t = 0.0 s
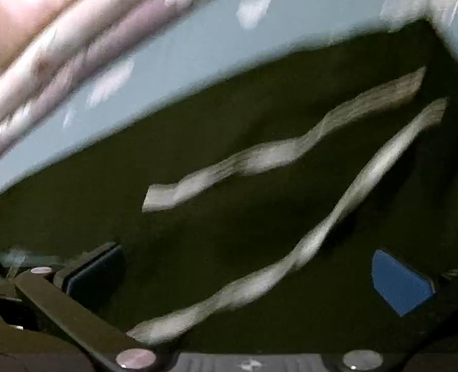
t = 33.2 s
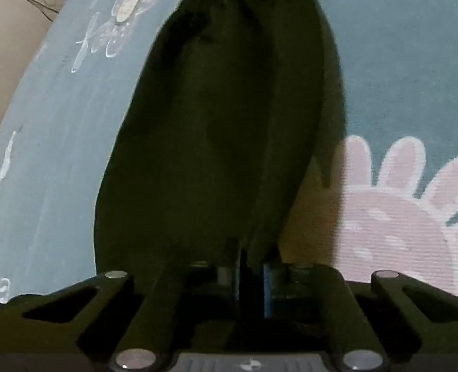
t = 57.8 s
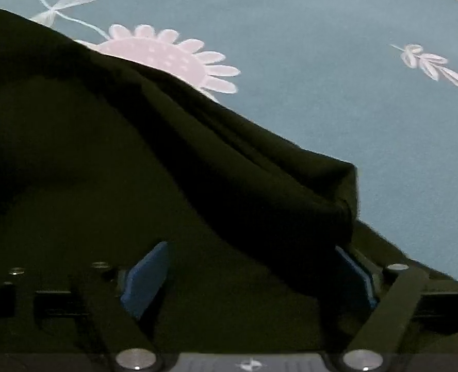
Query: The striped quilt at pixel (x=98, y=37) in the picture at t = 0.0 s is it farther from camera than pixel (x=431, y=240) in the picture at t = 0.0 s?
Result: yes
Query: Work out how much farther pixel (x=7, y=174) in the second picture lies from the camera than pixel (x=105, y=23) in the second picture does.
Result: 4.9 inches, approximately.
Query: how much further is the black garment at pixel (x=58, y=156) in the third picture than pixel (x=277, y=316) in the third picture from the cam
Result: About 1.4 inches.
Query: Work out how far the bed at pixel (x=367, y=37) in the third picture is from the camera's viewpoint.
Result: About 15.5 inches.
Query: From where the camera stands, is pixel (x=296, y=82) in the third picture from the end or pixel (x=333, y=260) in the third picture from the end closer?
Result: Pretty sure it's pixel (x=333, y=260) in the third picture from the end.
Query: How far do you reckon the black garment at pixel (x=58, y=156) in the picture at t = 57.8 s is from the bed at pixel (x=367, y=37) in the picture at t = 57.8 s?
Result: Best guess: 14.0 inches.
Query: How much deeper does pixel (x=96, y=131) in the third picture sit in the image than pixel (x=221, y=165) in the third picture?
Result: by 1.4 inches
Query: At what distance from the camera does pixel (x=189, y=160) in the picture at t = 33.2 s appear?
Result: It's roughly 8.4 inches from the lens.
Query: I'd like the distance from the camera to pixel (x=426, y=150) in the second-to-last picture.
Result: The camera is 5.5 inches from pixel (x=426, y=150) in the second-to-last picture.
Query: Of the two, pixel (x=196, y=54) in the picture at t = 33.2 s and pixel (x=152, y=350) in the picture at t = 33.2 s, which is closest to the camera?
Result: Closer: pixel (x=152, y=350) in the picture at t = 33.2 s
